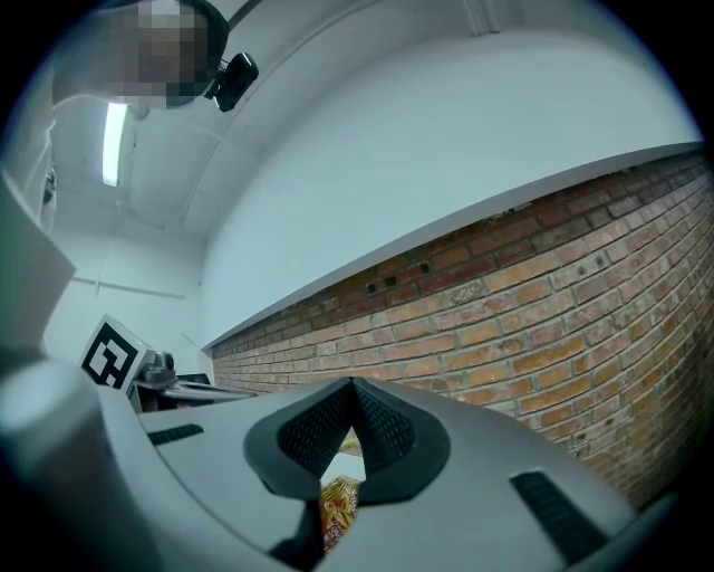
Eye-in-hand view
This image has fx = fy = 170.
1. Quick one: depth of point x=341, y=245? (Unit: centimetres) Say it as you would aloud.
fifty-two centimetres
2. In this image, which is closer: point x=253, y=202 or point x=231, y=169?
point x=253, y=202
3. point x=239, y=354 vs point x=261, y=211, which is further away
point x=239, y=354
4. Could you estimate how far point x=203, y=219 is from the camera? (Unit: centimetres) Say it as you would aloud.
one hundred eighty-two centimetres
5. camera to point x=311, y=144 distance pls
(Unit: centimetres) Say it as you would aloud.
seventy-eight centimetres
